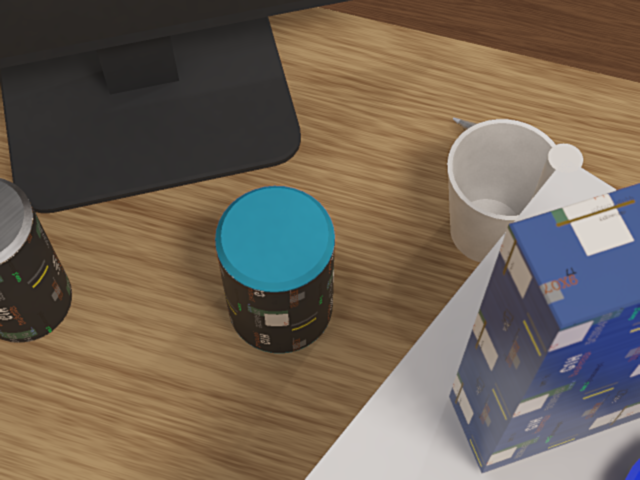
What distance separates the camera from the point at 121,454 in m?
0.67

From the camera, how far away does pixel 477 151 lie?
0.71 m

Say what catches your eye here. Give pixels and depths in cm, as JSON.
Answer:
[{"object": "can", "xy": [277, 267], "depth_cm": 61.4}]

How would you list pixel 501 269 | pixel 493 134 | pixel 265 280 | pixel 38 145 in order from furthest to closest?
pixel 38 145, pixel 493 134, pixel 265 280, pixel 501 269

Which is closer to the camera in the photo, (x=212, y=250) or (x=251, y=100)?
(x=212, y=250)

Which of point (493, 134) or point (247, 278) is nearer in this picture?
point (247, 278)

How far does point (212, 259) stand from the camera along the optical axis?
2.426 ft

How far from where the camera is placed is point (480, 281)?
0.49 metres

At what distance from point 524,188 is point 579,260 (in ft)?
1.40

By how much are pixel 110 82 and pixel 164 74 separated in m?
0.04

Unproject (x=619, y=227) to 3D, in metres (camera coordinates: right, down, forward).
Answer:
(0.093, -0.004, 0.315)

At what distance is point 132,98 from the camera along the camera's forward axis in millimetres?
793

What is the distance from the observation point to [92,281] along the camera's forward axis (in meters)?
0.73

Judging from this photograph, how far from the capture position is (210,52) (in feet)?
2.67

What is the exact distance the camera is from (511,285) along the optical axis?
33.1 centimetres

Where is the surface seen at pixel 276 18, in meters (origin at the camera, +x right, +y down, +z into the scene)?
(-0.036, -0.184, 0.843)

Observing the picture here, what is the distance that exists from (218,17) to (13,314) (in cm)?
25.5

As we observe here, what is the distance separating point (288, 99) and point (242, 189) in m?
0.08
